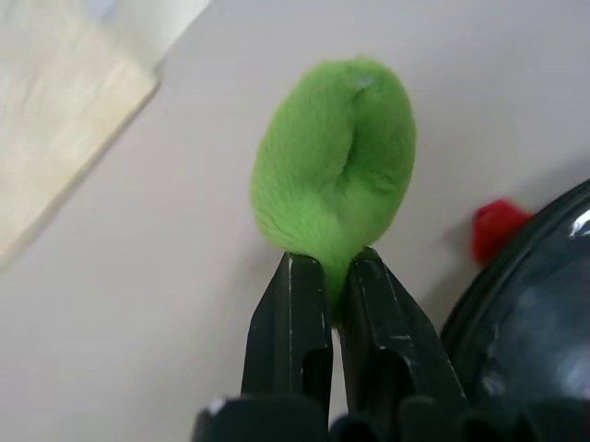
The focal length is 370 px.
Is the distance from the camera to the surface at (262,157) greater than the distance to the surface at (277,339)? yes
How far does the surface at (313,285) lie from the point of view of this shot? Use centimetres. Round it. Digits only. 7
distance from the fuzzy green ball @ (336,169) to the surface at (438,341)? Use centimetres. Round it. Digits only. 4
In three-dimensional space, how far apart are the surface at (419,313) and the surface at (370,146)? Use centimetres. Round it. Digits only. 4
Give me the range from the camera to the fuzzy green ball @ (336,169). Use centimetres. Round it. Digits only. 8
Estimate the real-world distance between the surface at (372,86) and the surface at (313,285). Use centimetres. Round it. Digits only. 4
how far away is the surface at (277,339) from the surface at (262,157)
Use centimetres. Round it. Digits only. 4
